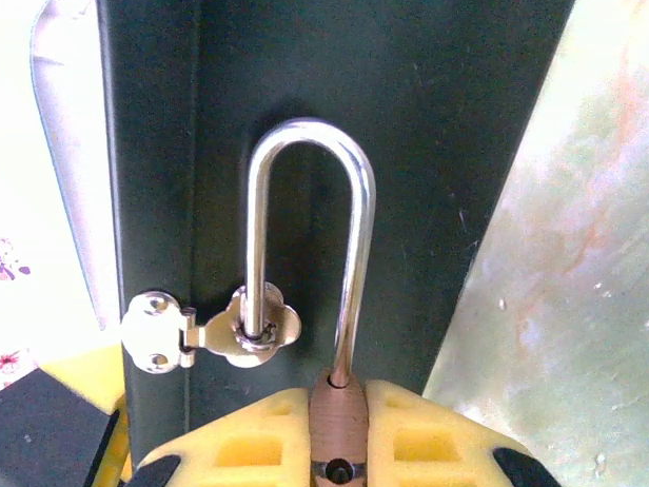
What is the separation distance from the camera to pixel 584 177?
3.03 inches

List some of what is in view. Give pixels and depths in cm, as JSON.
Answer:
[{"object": "painted box", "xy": [305, 78], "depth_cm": 7.3}, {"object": "silver clasp", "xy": [215, 329], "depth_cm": 8.7}]

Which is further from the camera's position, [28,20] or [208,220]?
[28,20]

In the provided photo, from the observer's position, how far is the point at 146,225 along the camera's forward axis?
77mm

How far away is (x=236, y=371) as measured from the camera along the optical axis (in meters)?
0.10

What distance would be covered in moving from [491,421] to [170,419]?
3.15 inches

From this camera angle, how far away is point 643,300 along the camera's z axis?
0.216 feet

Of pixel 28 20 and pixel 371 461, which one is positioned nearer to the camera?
pixel 371 461

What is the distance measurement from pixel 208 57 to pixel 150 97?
11 millimetres

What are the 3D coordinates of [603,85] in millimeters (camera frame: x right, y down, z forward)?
(51, -29, 74)

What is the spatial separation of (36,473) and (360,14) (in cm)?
15.8

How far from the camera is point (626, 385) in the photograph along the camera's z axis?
6.8 cm

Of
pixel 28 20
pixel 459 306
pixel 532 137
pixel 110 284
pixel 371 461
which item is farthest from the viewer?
pixel 110 284

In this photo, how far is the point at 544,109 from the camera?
8.7cm

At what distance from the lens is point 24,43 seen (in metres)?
0.24

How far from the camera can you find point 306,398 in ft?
0.28

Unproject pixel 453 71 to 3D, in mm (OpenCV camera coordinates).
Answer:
(25, -34, 80)

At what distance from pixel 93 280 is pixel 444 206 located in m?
0.38
